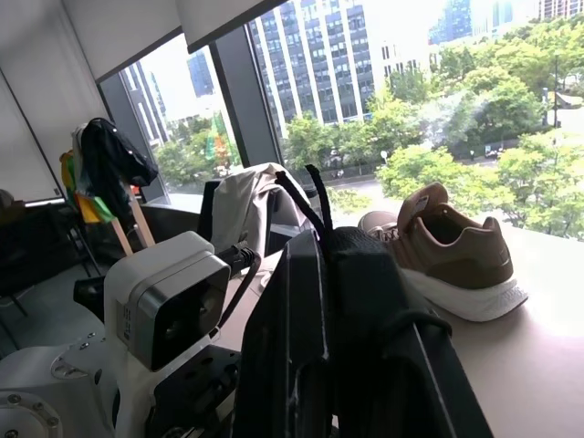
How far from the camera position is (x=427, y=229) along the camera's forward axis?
43.3cm

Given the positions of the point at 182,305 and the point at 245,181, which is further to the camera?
the point at 245,181

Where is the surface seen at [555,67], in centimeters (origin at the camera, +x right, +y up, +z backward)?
(50.8, 29.1, -68.1)

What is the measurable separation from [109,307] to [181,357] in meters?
0.044

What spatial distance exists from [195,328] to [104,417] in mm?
91

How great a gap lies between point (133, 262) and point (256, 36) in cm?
111.2

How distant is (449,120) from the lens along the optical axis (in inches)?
33.49

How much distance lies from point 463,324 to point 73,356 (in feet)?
1.212

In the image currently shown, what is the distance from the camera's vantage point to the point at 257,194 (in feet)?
2.850

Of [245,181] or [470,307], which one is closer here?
[470,307]

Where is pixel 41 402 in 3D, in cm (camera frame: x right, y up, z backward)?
(-12.9, -9.6, -18.6)

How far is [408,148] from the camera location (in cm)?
94.3

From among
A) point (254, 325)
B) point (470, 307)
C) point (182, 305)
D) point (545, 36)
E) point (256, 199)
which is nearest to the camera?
point (254, 325)

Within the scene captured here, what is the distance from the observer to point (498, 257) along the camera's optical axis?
363 millimetres

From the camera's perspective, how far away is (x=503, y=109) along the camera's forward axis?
0.770 metres

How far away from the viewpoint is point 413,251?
0.428 metres

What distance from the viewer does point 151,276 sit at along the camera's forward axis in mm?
139

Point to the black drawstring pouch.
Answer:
(361, 292)
